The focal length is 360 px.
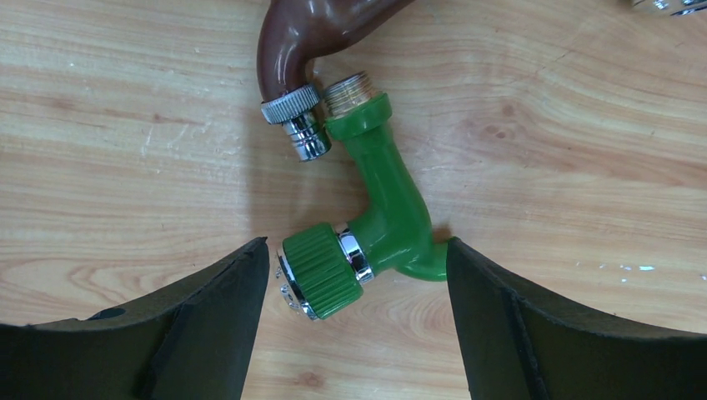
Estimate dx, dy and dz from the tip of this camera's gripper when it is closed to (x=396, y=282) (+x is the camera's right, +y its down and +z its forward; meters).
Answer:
(0.020, 0.024, 0.039)

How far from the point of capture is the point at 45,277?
0.172 meters

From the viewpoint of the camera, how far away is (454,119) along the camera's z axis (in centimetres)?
16.2

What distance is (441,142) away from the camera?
0.542 ft

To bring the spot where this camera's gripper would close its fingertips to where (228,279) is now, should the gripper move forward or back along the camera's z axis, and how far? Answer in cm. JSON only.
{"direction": "back", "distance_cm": 4.8}

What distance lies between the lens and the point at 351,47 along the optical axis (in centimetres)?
14.9

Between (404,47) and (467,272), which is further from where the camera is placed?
(404,47)

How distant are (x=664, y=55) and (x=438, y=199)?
0.119 m

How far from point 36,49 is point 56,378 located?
151 mm

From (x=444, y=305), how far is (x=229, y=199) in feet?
0.407

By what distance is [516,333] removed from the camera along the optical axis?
8.3cm

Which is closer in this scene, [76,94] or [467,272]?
[467,272]

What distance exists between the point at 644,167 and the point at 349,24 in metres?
0.160

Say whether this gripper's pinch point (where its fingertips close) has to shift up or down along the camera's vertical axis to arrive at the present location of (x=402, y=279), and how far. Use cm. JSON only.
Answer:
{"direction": "down", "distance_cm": 2.2}

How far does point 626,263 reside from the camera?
19.5 cm

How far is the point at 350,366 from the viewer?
20.4 centimetres

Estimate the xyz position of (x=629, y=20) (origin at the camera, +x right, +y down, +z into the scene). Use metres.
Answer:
(0.116, -0.079, 0.154)

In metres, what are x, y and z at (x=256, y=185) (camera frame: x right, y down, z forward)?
(-0.047, -0.008, 0.165)

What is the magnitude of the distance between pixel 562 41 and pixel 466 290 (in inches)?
4.62

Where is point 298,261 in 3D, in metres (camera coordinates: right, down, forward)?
(-0.024, 0.023, 0.144)

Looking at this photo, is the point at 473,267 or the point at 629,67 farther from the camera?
the point at 629,67

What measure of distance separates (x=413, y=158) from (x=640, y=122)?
110mm

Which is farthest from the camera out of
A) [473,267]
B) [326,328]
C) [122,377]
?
[326,328]

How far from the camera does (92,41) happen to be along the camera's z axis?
14.1cm

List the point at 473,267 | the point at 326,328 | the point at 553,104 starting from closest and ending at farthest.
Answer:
the point at 473,267 < the point at 553,104 < the point at 326,328

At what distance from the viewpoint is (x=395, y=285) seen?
18.9 cm

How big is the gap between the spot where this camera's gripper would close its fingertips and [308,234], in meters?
0.021
